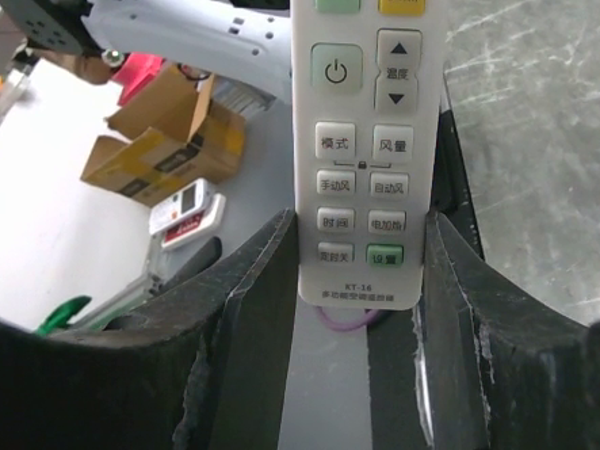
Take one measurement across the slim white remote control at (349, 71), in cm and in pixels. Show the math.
Real size ≈ 3.5 cm
Edge pixels: (293, 71), (442, 71)
Size in pixels = 442 − 293 = 149 px
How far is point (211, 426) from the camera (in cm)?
6.8
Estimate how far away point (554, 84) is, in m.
0.456
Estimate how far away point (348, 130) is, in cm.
13.2
